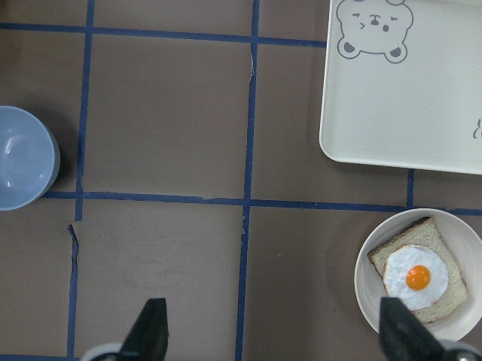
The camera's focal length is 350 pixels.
How far left or right of the fingertips is the fried egg near (x=416, y=276)? 0.223 m to the right
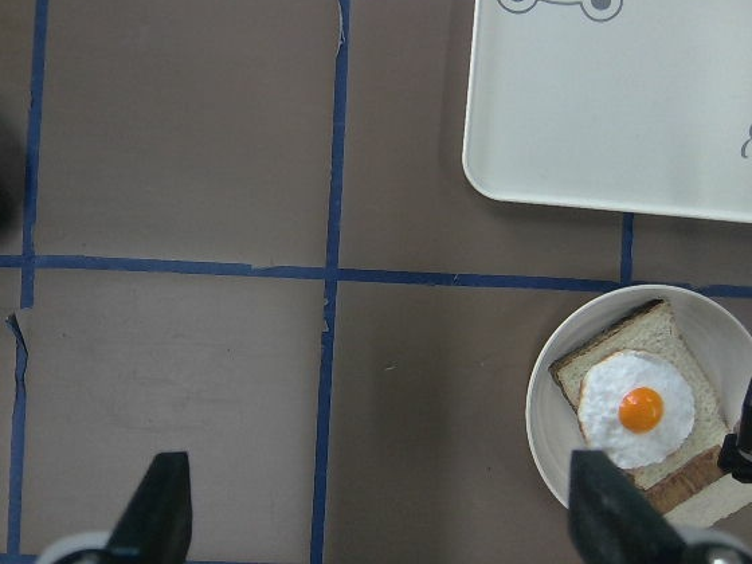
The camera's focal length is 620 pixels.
How far left or right of the fingertips is the fried egg near (x=637, y=402)? 0.222 m to the right
